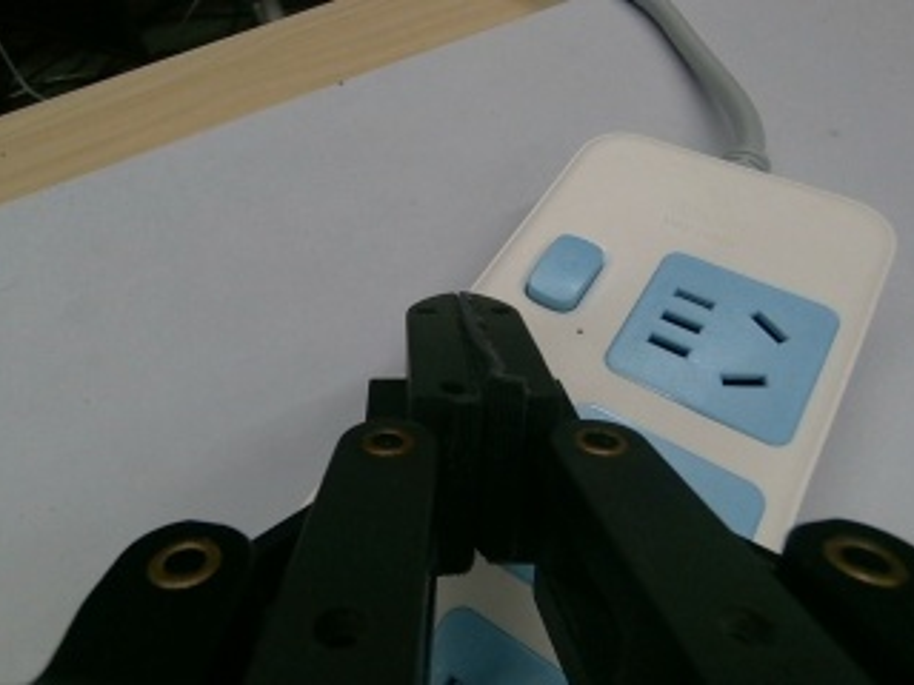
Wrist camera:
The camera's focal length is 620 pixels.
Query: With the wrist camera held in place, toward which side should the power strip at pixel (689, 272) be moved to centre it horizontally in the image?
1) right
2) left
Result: 2
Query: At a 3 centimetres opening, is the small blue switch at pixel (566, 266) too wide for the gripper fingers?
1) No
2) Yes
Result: 1
